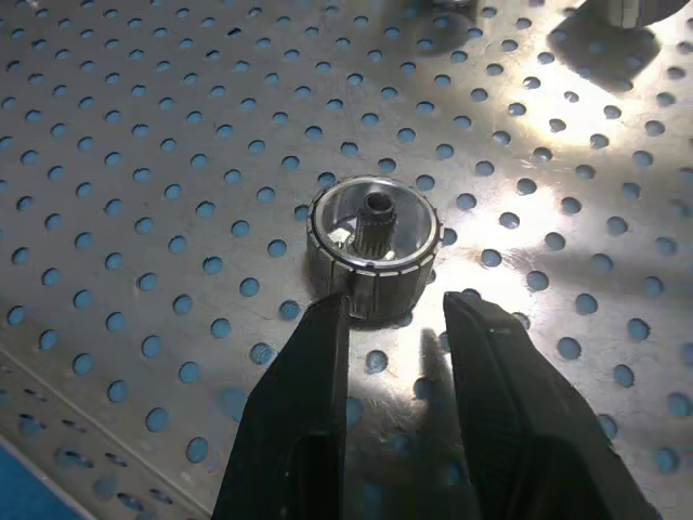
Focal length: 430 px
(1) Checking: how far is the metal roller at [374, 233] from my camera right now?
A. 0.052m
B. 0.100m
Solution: B.
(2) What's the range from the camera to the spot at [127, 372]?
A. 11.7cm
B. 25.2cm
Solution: A.
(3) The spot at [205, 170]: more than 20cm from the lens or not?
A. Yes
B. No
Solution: B.
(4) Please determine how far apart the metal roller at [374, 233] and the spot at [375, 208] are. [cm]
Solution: 0.6cm.
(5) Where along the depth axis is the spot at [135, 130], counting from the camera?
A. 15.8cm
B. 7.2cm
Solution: A.
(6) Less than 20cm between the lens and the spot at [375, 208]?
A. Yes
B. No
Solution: A.
